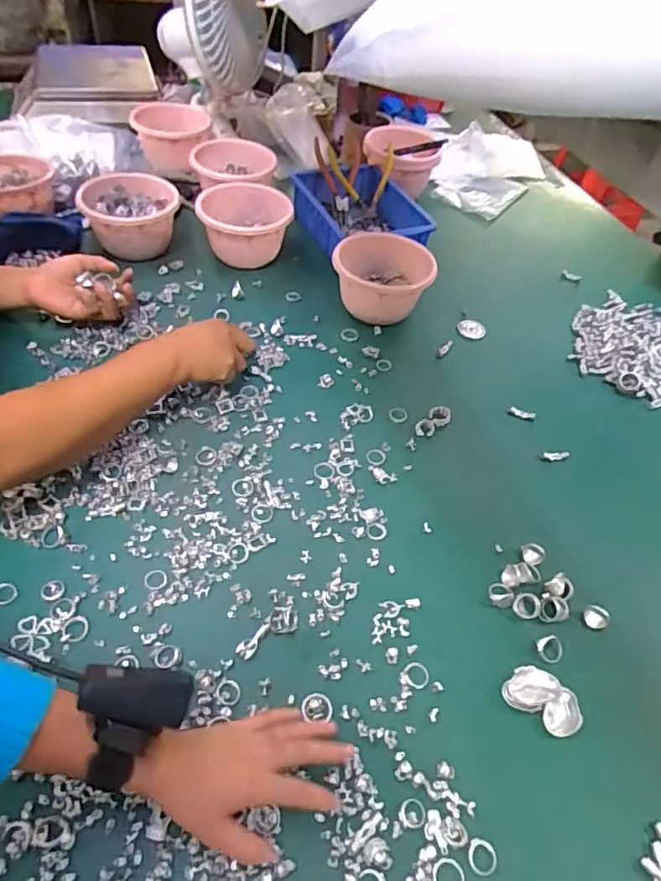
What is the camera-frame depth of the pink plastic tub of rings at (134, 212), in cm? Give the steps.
Edges: (74, 203), (181, 203)
Actual span across the view ≈ 17.1 cm
Span in pixels = 181 - 74 = 107 px
Focal length ≈ 560 px
Distance from the camera = focal length × actual span / span in pixels = 560 × 17.1 / 107 = 89.5 cm
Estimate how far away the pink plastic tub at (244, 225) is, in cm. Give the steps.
Edges: (194, 211), (294, 211)
Actual span across the view ≈ 16.4 cm
Span in pixels = 294 - 194 = 100 px
Distance from the camera = focal length × actual span / span in pixels = 560 × 16.4 / 100 = 91.8 cm
